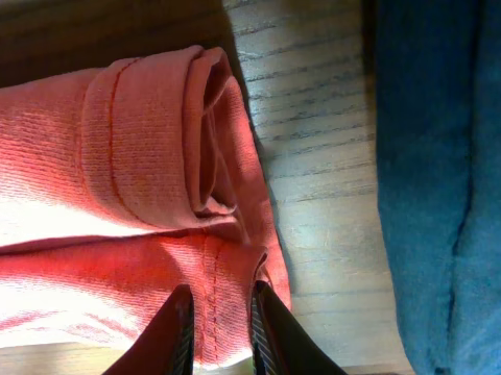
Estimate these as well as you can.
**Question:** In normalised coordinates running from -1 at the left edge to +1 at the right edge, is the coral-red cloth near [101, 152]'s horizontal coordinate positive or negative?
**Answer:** negative

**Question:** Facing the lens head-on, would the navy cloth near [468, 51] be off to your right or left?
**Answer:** left

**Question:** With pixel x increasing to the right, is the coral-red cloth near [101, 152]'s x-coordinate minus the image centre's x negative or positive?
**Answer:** negative

